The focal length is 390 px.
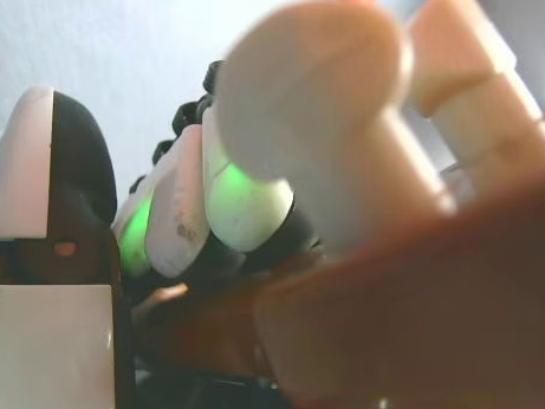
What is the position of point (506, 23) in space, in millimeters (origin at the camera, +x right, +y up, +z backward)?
(170, 132, -291)

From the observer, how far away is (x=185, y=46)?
7.03 inches

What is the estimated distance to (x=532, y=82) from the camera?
11.66 inches

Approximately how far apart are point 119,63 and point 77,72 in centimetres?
1.7

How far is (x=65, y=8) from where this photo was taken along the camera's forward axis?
0.133m

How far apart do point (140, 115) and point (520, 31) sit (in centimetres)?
27.3

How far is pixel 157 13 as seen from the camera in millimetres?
158

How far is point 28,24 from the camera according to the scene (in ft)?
0.419

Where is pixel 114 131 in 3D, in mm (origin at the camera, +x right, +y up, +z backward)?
(-73, 33, -185)

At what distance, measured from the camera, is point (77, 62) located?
149 millimetres

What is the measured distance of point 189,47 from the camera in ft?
0.594

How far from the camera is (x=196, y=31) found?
177 mm

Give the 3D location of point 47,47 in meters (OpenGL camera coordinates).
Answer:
(-0.076, 0.053, -0.137)

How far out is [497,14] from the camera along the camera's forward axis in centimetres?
29.3
